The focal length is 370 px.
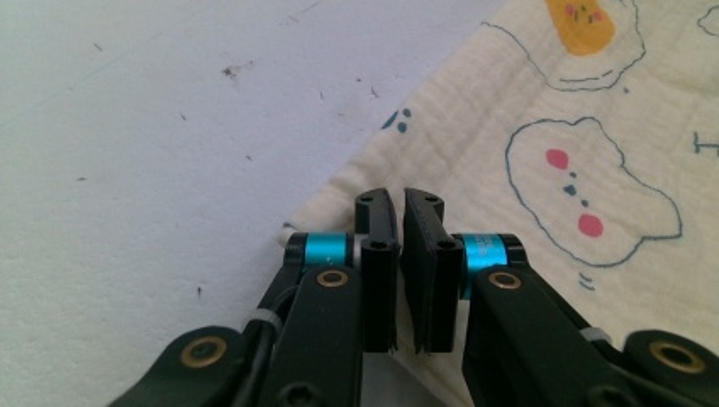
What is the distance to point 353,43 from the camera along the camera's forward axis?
16.1 cm

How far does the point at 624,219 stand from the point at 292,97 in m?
0.122

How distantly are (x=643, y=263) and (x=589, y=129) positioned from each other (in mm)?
61

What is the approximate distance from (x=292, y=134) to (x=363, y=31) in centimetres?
6.6

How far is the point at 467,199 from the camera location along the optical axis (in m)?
0.109

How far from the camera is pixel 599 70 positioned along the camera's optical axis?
16.0cm

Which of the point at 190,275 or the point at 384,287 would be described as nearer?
the point at 384,287

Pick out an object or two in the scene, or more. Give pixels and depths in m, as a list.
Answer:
- cloth [550, 128]: 0.142 m

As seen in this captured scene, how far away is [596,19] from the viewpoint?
17.5cm

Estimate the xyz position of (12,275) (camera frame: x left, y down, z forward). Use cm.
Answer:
(10.0, 2.1, 10.6)

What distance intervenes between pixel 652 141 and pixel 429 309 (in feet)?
0.415

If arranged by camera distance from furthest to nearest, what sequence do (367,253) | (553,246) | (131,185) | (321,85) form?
(321,85) → (131,185) → (553,246) → (367,253)

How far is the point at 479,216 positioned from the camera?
105 mm

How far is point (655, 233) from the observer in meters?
0.122

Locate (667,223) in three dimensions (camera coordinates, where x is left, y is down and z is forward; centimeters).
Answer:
(-10.5, 0.7, 12.4)

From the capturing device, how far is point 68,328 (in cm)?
10.0

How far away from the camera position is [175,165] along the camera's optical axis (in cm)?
12.6

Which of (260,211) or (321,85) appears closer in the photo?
(260,211)
